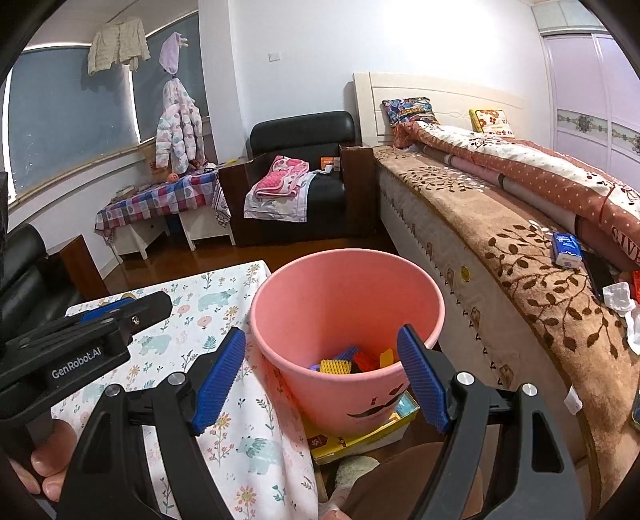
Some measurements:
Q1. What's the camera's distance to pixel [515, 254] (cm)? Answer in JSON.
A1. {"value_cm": 33}

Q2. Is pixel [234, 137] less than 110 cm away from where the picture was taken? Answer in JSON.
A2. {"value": false}

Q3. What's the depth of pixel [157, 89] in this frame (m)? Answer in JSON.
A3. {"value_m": 1.52}

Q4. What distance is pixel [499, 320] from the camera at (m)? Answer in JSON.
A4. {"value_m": 0.35}

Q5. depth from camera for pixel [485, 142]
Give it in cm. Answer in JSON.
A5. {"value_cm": 66}

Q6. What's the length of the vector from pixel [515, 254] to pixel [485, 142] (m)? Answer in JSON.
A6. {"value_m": 0.59}

